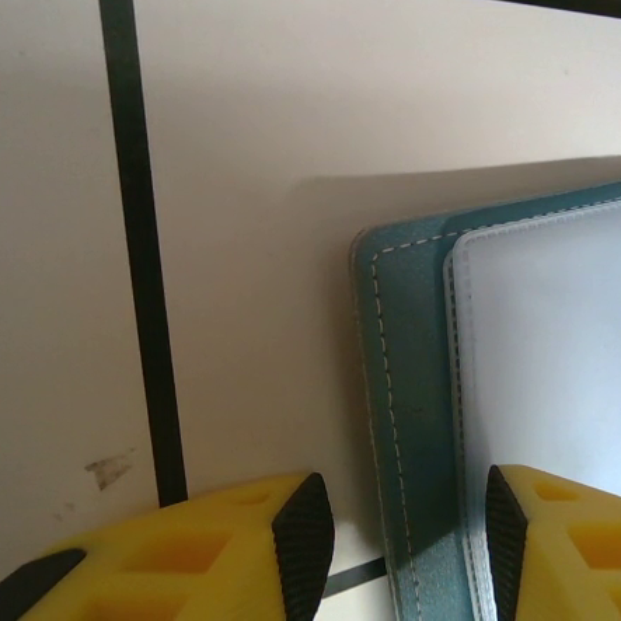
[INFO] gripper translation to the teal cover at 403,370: 0.00 m to the right, 0.02 m up, 0.00 m forward
